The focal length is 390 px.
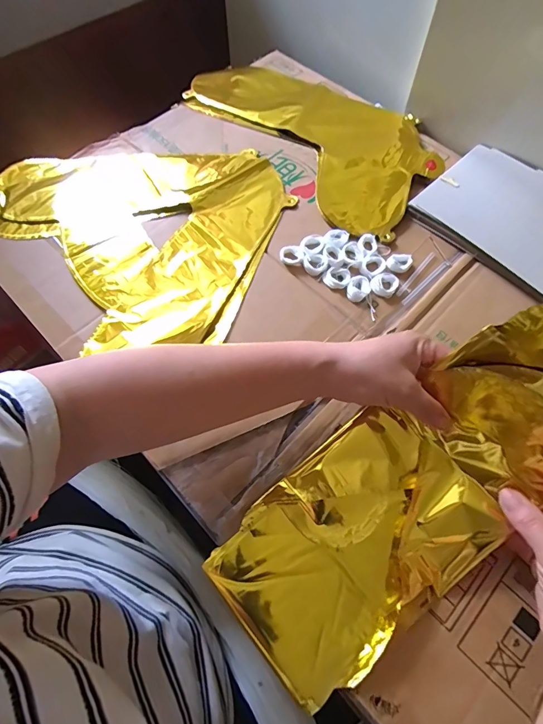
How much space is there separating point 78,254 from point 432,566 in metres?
0.490

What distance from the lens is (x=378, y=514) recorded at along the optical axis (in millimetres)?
338

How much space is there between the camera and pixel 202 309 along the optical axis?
1.415 feet

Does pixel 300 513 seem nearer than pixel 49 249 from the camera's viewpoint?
Yes

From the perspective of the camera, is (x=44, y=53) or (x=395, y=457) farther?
(x=44, y=53)

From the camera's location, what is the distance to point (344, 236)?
477mm

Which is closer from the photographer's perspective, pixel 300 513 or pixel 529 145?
pixel 300 513

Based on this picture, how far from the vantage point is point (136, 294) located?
1.459 ft

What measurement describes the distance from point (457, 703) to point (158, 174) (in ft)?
2.041

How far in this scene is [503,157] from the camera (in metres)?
0.538

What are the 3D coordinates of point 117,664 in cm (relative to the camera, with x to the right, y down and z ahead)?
(-12.0, 23.6, 30.6)

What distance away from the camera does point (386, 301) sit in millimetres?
443

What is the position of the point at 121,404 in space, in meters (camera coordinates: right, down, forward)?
(-0.106, 0.030, 0.276)

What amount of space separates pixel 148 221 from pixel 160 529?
1.283 ft

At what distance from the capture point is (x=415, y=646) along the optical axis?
309 millimetres

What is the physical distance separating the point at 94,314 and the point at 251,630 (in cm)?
34.6

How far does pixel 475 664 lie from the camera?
30.4 centimetres

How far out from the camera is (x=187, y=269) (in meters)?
0.456

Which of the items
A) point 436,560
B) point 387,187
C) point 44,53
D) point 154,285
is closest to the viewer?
point 436,560

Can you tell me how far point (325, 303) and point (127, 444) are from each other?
10.26 inches

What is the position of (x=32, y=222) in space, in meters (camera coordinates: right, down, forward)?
(-0.305, -0.178, 0.498)

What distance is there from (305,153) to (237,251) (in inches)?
8.34

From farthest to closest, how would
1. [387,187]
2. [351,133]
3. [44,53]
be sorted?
[44,53] → [351,133] → [387,187]
